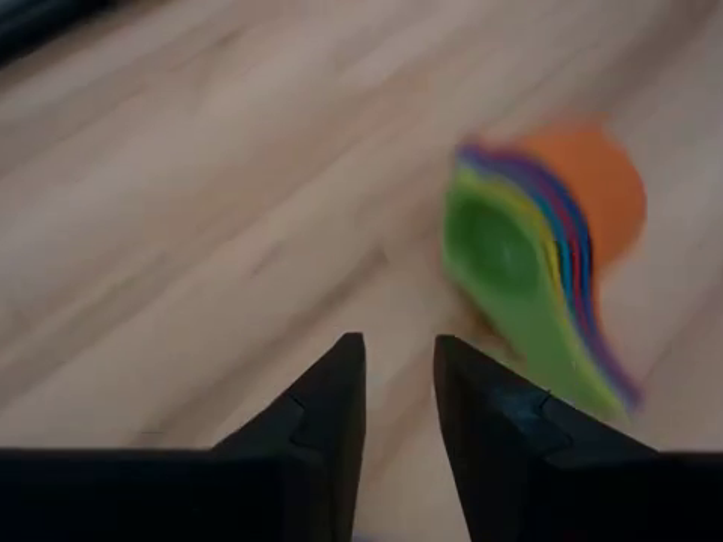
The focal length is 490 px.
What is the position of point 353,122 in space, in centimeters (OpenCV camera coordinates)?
(-0.5, -9.1, 30.0)

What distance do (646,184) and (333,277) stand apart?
207mm

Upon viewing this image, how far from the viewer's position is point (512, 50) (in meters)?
0.334

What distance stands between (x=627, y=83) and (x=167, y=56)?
1.003ft

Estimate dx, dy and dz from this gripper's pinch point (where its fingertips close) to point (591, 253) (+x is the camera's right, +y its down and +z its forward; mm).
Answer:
(85, -27, 93)

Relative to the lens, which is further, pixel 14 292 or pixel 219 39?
pixel 219 39

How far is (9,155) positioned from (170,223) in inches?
3.96

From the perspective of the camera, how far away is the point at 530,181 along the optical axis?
202 millimetres

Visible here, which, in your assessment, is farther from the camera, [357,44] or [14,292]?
[357,44]

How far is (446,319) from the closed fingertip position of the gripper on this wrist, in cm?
15.5

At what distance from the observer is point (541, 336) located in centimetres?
22.7

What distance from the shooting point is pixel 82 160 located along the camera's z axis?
0.899 ft

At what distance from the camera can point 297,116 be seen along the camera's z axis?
11.74 inches

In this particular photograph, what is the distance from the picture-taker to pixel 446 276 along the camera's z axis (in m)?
0.269

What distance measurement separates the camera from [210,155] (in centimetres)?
28.3

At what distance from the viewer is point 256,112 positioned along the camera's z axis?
0.972 feet

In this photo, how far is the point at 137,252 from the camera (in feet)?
0.846

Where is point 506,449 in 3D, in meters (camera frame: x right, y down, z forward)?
(0.021, 0.025, 0.069)

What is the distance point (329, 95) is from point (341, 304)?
0.449 ft

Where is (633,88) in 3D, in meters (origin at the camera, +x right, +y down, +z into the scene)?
(0.186, -0.125, 0.333)

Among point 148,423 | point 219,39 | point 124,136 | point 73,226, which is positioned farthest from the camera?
point 219,39

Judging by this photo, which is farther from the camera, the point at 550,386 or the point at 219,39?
the point at 219,39

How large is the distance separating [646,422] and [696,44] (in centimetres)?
28.2

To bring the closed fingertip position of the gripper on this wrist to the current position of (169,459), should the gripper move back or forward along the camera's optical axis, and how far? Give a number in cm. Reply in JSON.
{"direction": "back", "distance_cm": 7.5}

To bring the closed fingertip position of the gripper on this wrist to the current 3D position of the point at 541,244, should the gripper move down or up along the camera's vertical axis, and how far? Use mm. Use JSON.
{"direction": "up", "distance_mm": 31}

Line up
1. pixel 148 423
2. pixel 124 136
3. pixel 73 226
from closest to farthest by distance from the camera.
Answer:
pixel 148 423
pixel 73 226
pixel 124 136

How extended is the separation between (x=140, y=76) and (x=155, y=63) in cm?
1.3
